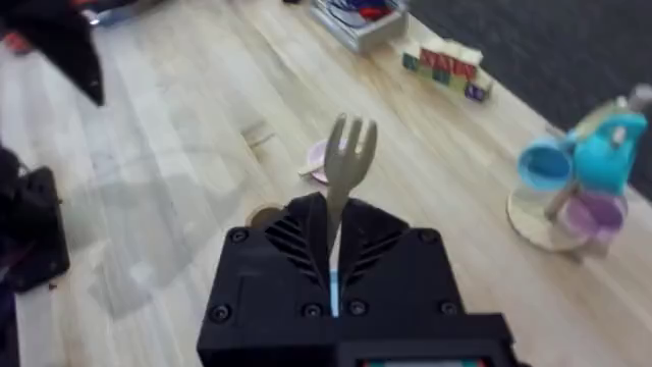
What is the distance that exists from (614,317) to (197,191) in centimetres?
54.7

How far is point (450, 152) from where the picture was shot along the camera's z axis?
1.796ft

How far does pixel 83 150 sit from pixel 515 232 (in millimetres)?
667

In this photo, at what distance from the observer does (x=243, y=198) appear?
1.755ft

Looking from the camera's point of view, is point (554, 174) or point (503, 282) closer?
point (554, 174)

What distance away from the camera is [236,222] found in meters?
0.514

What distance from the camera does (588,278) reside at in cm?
43.7

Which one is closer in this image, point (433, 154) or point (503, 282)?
point (503, 282)

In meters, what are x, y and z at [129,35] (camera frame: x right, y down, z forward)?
(-0.416, -0.297, 0.771)

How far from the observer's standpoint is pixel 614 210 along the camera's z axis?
0.391 meters

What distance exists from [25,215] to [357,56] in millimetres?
552

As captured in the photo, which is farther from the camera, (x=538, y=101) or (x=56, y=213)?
(x=538, y=101)

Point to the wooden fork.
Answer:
(346, 162)

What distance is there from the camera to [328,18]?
0.707 meters

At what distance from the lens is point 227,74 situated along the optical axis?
0.679 m

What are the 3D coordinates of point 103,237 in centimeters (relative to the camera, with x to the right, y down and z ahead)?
(-31.8, 8.2, 52.0)

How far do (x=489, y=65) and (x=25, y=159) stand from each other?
6.736 ft

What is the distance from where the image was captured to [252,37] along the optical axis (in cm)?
73.1
